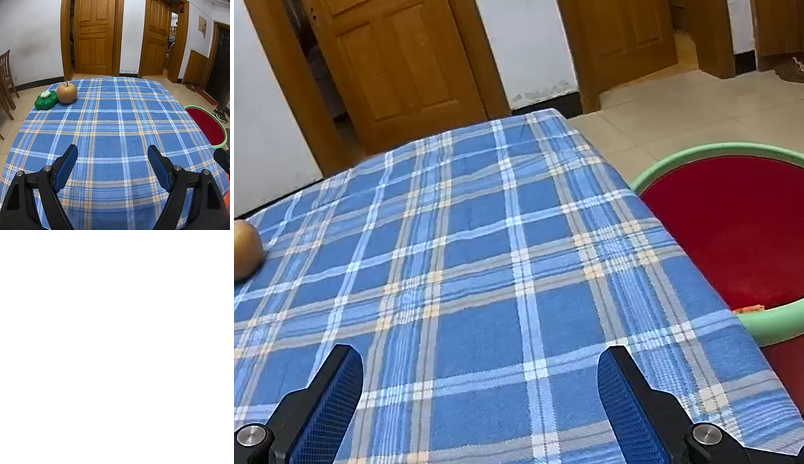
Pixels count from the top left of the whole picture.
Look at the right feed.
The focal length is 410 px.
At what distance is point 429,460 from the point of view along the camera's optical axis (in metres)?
0.18

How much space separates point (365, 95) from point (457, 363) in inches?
87.02

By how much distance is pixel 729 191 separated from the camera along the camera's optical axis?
40.6 cm

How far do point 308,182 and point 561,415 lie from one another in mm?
2049

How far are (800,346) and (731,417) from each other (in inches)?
4.28

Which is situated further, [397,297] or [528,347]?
[397,297]

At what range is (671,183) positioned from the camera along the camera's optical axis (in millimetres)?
408

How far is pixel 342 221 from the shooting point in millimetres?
437

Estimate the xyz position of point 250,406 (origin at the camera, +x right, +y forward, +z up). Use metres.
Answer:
(-0.191, 0.234, -0.126)

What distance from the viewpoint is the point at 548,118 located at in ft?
1.70

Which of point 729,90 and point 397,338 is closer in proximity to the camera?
point 397,338

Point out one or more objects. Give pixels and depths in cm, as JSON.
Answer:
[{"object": "apple", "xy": [235, 251], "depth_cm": 37.0}]

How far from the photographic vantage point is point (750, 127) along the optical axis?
1.53m

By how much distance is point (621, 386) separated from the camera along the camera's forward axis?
9.8 cm

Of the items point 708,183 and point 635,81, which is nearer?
point 708,183

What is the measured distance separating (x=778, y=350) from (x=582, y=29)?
192.0 centimetres

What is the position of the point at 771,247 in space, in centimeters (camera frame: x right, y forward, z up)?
(29.0, 41.1, -1.5)

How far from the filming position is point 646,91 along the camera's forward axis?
6.920 ft
